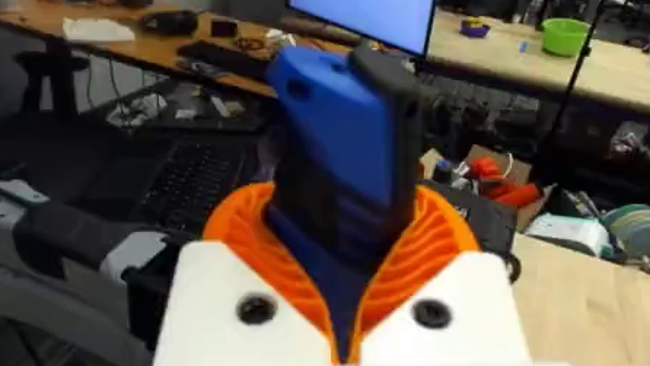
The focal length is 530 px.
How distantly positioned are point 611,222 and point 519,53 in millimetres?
1672

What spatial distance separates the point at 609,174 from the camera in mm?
2136

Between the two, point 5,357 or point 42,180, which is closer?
point 5,357

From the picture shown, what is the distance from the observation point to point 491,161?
50.48 inches

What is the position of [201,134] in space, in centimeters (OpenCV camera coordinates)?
(-25.0, -9.8, 107.9)

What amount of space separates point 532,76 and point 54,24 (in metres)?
1.842

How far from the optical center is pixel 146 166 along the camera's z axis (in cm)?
95.0

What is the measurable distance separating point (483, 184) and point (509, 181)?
84 millimetres

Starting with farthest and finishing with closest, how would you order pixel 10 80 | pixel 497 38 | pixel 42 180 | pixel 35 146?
pixel 497 38, pixel 10 80, pixel 35 146, pixel 42 180

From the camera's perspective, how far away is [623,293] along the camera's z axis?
2.616 ft

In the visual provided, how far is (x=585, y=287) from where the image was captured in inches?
31.34

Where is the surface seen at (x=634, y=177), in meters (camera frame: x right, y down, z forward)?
(1.219, -0.024, 2.097)

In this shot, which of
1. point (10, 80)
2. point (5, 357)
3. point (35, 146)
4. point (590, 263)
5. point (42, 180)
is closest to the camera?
point (590, 263)

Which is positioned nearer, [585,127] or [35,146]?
[35,146]

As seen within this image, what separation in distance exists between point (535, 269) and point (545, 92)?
1593 mm

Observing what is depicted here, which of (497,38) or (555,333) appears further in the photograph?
(497,38)

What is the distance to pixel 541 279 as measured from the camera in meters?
0.804

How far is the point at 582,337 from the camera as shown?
2.314ft

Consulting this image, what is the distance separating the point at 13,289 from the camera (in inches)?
17.80

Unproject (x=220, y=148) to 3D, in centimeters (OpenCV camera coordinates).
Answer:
(-20.2, -6.8, 103.1)

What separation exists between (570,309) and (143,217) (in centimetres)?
63.0

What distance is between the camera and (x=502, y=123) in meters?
2.955

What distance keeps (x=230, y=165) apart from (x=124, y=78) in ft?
7.723
